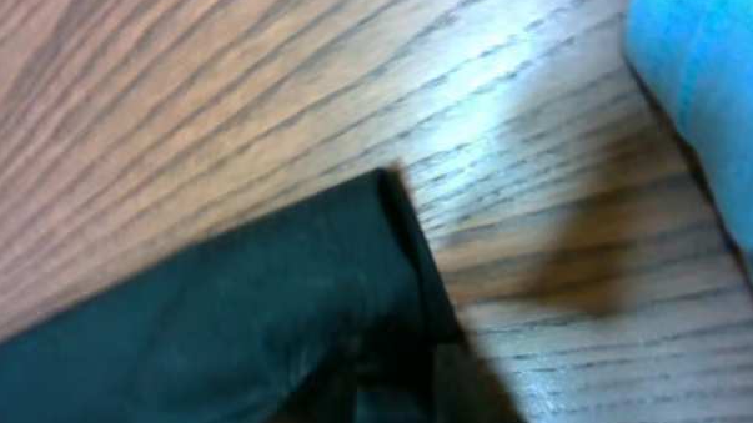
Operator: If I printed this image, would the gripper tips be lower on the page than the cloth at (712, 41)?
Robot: Yes.
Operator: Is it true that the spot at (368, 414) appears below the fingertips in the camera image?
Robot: Yes.
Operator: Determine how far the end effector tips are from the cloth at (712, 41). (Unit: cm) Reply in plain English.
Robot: That's about 8.9 cm.
